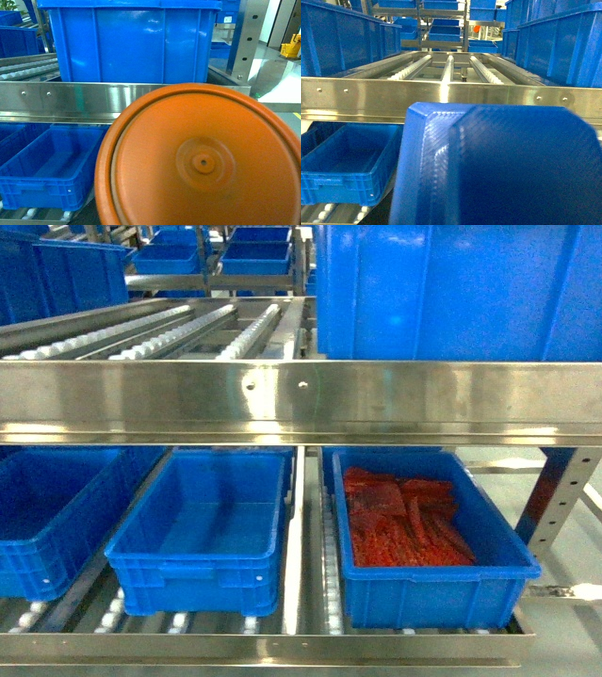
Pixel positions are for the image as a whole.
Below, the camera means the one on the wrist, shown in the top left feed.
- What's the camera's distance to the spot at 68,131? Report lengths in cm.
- 106.5 centimetres.
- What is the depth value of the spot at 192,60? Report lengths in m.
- 0.382 metres.
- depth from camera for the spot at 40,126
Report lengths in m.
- 1.256 metres.
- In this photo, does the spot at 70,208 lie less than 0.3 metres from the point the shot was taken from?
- No.
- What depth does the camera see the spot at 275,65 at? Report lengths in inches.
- 41.5 inches.
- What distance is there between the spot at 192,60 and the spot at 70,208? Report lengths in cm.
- 71.4 centimetres.
